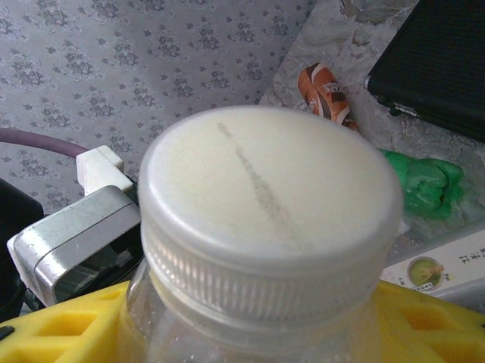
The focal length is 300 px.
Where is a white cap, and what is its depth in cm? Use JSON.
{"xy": [271, 207], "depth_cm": 5.5}
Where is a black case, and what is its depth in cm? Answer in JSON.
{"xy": [428, 76], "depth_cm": 31.1}
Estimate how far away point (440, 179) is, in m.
0.285
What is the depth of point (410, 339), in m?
0.060
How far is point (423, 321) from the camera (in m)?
0.070
